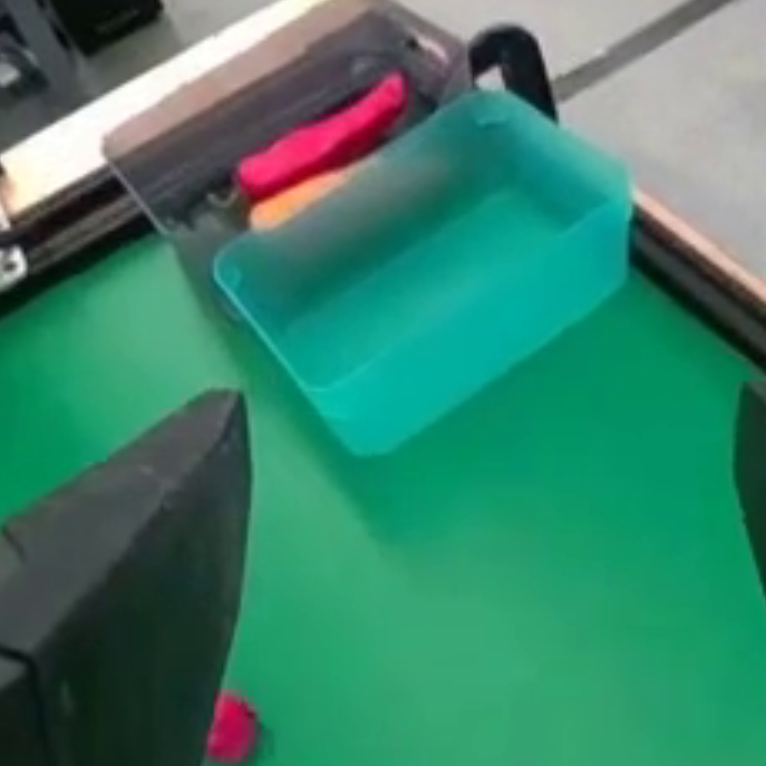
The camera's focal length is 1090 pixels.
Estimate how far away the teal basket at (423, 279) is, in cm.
57.1
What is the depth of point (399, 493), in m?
0.509
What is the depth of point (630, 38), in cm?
223.8
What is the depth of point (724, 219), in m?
1.796
